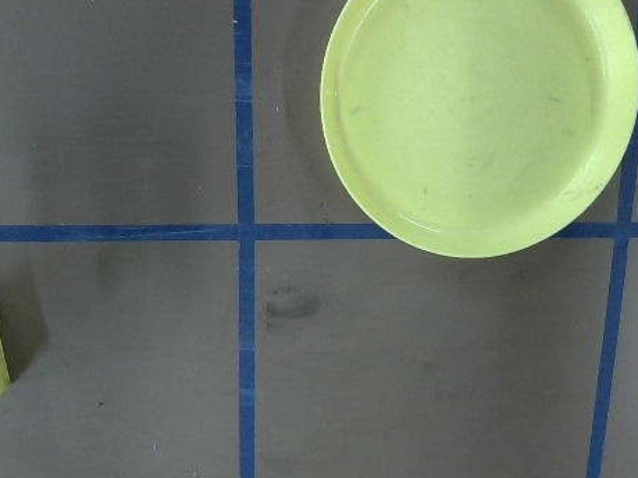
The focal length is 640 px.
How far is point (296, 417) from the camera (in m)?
0.424
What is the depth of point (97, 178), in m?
0.381
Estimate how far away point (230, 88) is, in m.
0.375
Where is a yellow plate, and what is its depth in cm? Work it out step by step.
Position in the image: (481, 78)
Edge pixels: (321, 100), (637, 100)
Span in pixels = 637 − 321 = 316 px
Actual span ≈ 18.6 cm
Depth = focal length × actual span ÷ span in pixels = 640 × 18.6 ÷ 316 = 37.7 cm
